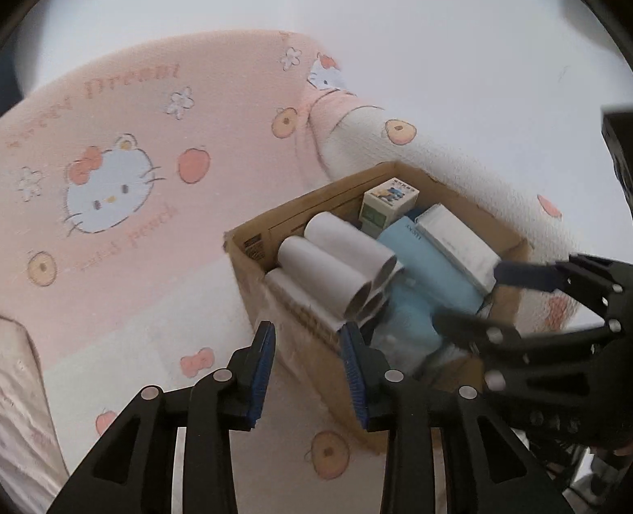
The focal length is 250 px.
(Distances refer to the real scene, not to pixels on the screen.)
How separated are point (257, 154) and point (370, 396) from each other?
48.1cm

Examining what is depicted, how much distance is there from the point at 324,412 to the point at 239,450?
0.388ft

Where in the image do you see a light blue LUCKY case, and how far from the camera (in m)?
(427,266), 0.264 m

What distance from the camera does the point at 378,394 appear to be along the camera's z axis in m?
0.07

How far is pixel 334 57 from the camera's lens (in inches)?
16.83

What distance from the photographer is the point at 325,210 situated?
0.29 metres

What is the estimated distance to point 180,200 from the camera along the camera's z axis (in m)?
0.40

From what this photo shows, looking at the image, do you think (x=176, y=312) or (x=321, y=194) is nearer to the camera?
(x=321, y=194)

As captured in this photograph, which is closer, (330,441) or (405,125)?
(330,441)

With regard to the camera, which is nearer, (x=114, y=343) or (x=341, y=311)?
(x=341, y=311)

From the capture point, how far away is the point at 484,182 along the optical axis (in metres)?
0.27

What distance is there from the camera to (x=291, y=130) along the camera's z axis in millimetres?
478

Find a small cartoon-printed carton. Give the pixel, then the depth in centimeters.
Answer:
[390, 201], 29.8 centimeters

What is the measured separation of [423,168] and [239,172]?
330 mm

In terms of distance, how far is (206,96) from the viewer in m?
0.35

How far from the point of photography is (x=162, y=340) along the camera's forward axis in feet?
1.02

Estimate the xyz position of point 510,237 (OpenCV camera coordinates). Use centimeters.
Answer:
(25.1, -2.8, 25.3)

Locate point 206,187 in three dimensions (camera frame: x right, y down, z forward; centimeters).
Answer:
(-20.3, -13.0, 42.0)

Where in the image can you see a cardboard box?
[252,254]

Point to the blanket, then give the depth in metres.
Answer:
[105, 197], 0.300 metres

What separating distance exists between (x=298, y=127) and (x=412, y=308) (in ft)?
1.28
